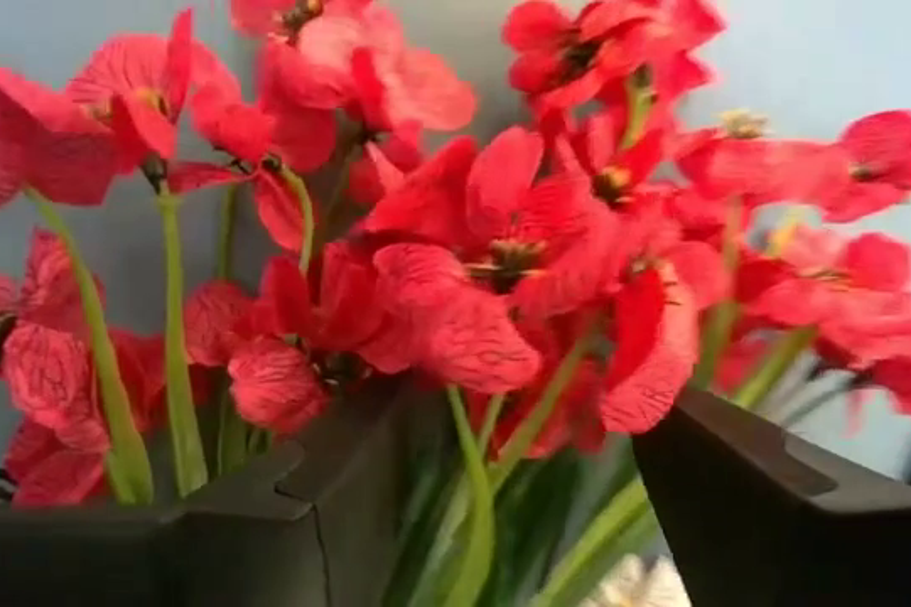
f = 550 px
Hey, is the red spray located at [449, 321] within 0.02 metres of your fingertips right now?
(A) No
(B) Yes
(A)
